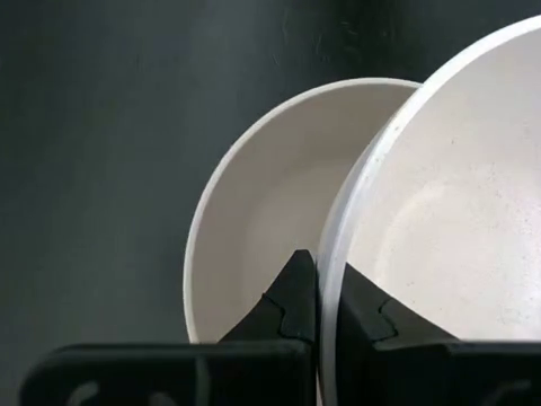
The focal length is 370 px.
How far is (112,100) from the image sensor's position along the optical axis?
0.992 feet

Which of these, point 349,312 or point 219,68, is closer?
point 349,312

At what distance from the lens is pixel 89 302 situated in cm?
28.5

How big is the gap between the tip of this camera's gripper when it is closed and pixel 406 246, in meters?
0.043

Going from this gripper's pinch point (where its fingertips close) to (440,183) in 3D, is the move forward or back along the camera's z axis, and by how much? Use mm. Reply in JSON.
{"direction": "forward", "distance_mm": 23}

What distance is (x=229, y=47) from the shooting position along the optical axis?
1.047ft

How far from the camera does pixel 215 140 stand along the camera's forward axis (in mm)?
310

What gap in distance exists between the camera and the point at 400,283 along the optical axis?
0.132m

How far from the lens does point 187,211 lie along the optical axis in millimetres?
301

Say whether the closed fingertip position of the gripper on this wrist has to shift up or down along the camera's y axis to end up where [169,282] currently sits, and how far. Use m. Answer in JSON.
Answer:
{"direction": "down", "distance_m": 0.044}

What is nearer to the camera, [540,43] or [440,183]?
[540,43]

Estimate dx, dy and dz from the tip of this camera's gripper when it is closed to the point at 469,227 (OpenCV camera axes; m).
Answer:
(0.063, -0.011, 0.028)

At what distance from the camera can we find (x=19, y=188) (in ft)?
0.941

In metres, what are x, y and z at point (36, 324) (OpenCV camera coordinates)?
(-0.177, 0.092, 0.278)

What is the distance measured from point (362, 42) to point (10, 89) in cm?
30.0

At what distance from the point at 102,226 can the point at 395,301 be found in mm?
271

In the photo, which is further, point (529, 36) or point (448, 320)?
point (448, 320)

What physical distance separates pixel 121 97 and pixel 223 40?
100 millimetres

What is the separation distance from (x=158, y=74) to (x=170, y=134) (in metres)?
0.052

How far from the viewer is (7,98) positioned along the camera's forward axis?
11.51 inches

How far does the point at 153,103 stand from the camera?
306mm

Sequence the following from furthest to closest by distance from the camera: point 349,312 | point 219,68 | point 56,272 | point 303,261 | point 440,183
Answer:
1. point 219,68
2. point 56,272
3. point 440,183
4. point 303,261
5. point 349,312

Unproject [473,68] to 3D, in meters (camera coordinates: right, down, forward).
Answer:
(0.062, -0.041, 0.108)

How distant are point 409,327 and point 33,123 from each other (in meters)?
0.325

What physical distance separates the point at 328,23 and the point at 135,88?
0.181 metres

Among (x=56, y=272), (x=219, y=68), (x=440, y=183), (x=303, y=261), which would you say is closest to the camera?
(x=303, y=261)

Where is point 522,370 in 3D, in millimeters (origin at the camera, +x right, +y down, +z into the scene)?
(25, 16, 34)
